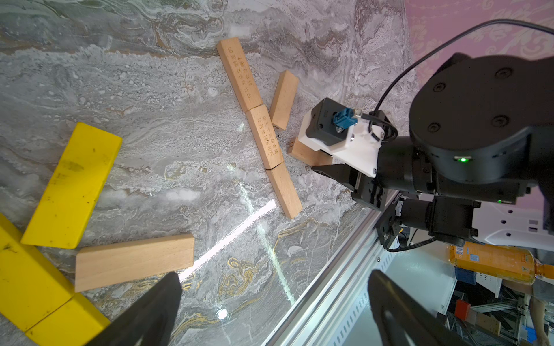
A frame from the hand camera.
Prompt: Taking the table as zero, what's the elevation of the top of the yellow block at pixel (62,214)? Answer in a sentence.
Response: It reaches 1.5 cm.

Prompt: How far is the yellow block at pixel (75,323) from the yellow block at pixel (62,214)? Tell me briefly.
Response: Around 8.2 cm.

